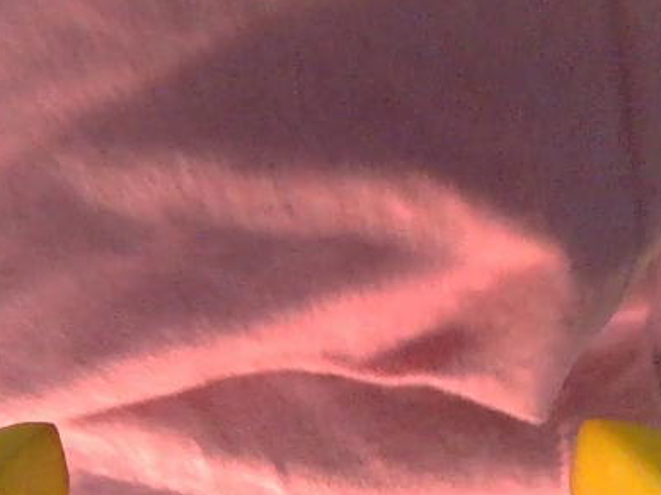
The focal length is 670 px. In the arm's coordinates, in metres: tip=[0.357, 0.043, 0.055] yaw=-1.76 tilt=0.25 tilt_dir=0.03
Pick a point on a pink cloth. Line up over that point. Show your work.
Pink cloth: pixel (264, 143)
Where the gripper would land: (325, 356)
Error right in the image ≈ -0.011 m
Error up in the image ≈ 0.040 m
Image right, in the arm's axes = (cos(yaw), sin(yaw)) = (cos(-1.76), sin(-1.76)) = (-0.188, -0.982)
Image up, in the arm's axes = (-sin(yaw), cos(yaw)) = (0.982, -0.188)
Move = error right · image right + error up · image up = -0.011 · (-0.188, -0.982) + 0.040 · (0.982, -0.188) = (0.041, 0.003) m
Goal = tip + move = (0.357, 0.043) + (0.041, 0.003) = (0.398, 0.046) m
Distance to move = √(0.041² + 0.003²) = 0.041 m
Lined up already (within 0.02 m)? 0.041 ≥ 0.02, so no
